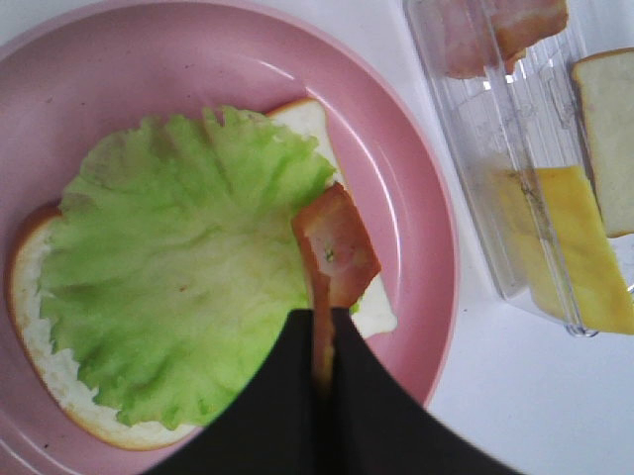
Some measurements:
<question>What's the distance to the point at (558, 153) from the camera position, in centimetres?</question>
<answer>29 centimetres.</answer>
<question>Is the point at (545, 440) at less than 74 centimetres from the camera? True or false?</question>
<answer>True.</answer>
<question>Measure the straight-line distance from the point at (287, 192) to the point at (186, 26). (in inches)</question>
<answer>3 inches.</answer>
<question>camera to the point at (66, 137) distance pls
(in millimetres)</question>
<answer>175 millimetres.</answer>
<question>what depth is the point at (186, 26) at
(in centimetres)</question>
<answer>18 centimetres.</answer>
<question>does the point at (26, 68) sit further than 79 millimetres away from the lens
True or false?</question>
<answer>True.</answer>
